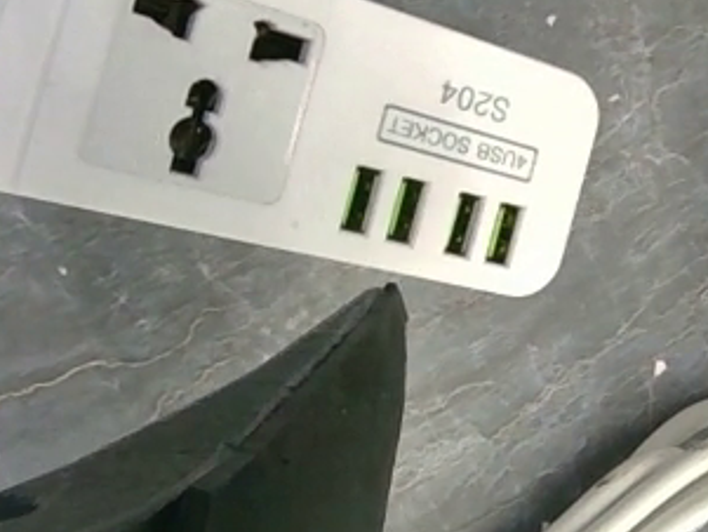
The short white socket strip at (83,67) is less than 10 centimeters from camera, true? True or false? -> false
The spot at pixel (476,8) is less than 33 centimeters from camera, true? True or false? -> true
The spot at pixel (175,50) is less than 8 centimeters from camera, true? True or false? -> false
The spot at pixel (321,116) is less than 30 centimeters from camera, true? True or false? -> true
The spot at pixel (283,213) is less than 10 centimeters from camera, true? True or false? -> false
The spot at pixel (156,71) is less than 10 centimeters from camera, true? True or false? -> false
